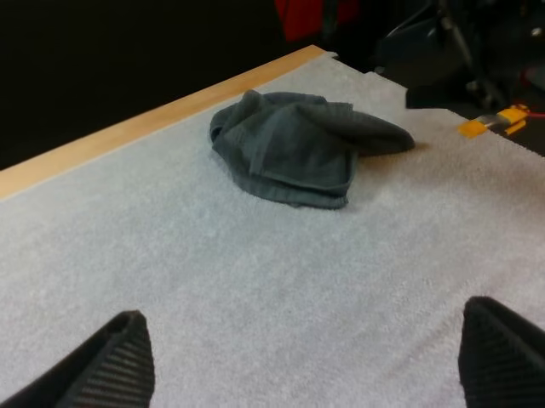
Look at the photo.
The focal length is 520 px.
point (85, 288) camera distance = 0.492 m
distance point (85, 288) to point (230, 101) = 0.358 m
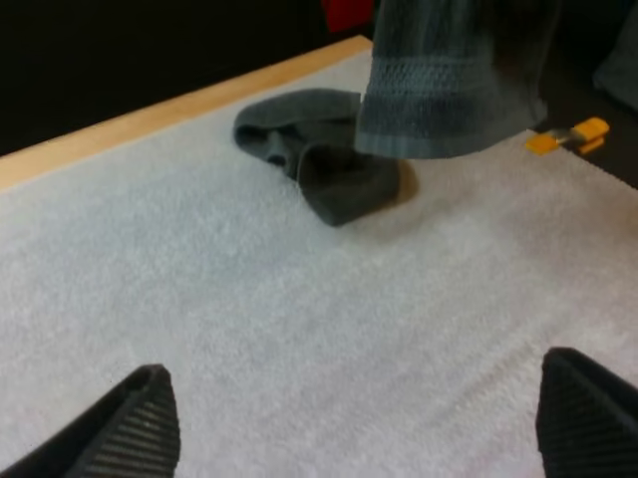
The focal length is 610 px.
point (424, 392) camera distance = 0.457 m
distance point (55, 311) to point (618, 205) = 0.551 m
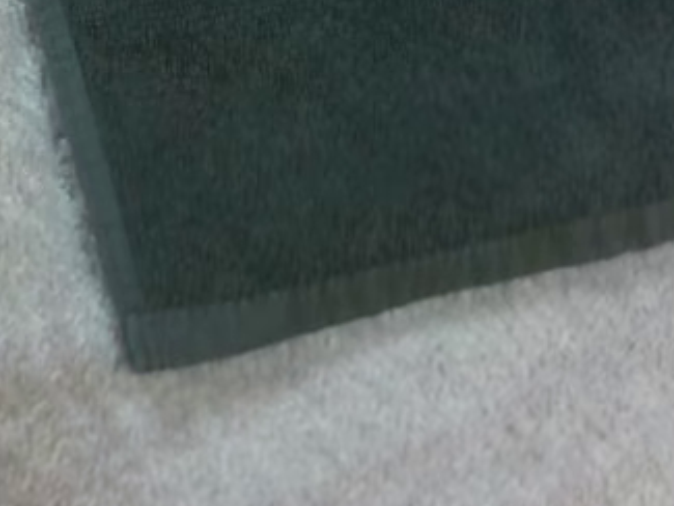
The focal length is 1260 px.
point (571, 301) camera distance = 0.342 m
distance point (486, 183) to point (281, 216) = 0.058 m
